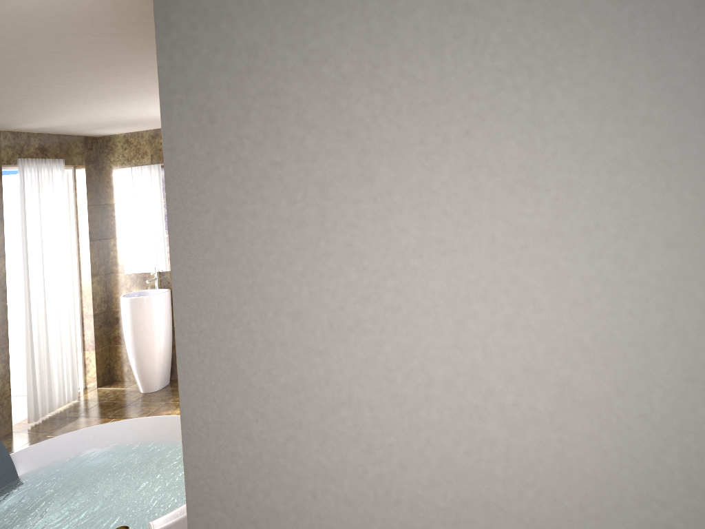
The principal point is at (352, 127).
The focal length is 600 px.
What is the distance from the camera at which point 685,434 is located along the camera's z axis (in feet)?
4.07

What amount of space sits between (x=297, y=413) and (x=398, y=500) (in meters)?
0.31

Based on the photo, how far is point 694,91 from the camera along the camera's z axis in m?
1.28

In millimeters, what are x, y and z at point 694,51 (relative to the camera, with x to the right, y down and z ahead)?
(736, -164, 1281)

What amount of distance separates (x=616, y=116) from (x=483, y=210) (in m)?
0.36

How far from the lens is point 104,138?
6.24 metres

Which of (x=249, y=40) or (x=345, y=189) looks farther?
(x=249, y=40)

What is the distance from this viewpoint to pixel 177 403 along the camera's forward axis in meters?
5.18

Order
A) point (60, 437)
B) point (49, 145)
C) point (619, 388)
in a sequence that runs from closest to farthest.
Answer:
point (619, 388) → point (60, 437) → point (49, 145)

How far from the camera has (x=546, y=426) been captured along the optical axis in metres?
1.32

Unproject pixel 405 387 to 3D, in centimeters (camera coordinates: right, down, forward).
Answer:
(13, 62, 141)

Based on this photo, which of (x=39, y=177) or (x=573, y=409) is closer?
(x=573, y=409)

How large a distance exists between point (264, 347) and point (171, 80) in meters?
0.75

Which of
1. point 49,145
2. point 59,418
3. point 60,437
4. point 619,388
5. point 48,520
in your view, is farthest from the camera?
point 49,145

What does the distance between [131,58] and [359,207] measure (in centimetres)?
202

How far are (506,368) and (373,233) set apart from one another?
0.43 meters

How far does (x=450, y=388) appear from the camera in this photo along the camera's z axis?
138cm

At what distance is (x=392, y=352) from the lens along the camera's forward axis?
56.1 inches

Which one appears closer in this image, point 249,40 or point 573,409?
point 573,409

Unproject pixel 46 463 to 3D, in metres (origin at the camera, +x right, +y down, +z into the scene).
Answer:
(-2.06, 2.26, 4.00)

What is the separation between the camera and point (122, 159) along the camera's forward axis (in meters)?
6.16

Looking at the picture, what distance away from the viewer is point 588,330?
131 cm

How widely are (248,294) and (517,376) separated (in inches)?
26.8
